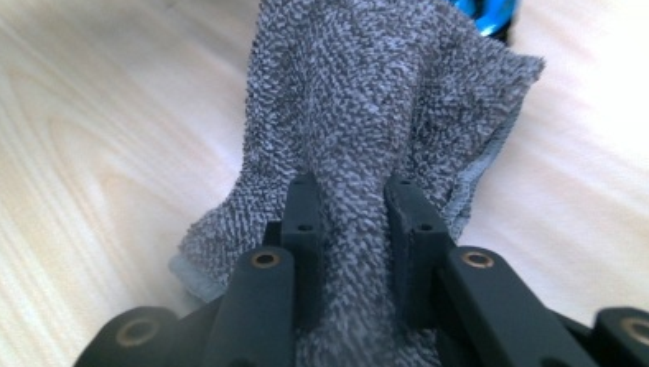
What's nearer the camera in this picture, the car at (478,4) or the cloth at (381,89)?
The cloth is nearer the lens.
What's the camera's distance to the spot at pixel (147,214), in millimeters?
Somewhere near 135 mm.
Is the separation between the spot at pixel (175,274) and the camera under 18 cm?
Yep
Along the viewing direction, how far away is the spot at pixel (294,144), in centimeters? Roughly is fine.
Approximately 12 cm.
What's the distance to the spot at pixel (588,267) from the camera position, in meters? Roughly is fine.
Maybe 0.12 m.
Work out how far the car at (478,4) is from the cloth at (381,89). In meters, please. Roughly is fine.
The distance is about 0.08 m.
